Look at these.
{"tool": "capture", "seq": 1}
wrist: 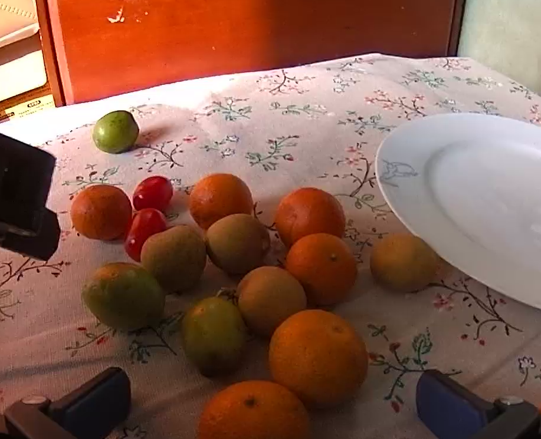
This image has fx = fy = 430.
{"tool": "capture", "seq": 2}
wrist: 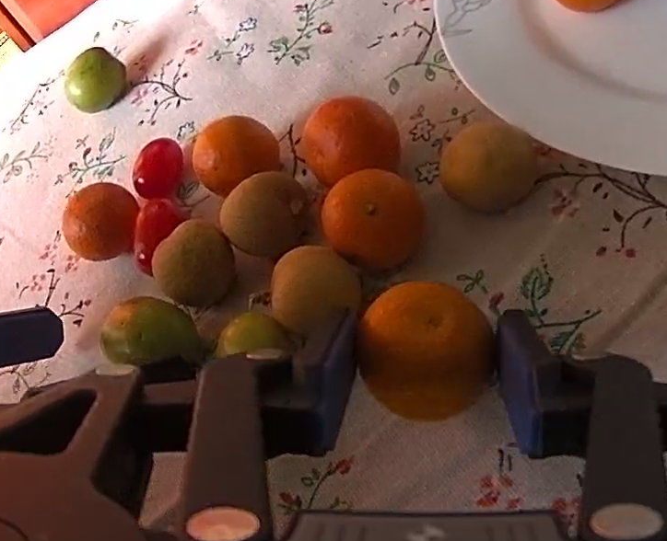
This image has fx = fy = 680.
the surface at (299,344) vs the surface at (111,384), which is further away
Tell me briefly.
Farther: the surface at (299,344)
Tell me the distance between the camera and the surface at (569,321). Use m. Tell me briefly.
Depth: 0.176 m.
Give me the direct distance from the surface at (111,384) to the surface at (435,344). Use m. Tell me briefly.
0.064 m
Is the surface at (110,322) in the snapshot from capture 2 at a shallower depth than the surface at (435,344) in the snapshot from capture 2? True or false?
False.
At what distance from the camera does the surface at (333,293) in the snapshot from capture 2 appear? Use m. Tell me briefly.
0.192 m, roughly.
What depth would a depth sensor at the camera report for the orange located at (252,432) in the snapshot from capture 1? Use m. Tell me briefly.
Somewhere near 0.111 m.
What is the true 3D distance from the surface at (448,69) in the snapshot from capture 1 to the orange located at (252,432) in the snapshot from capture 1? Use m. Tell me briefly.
Close to 0.435 m.
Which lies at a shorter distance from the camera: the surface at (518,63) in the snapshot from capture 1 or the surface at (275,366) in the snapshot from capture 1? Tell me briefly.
Closer: the surface at (275,366) in the snapshot from capture 1
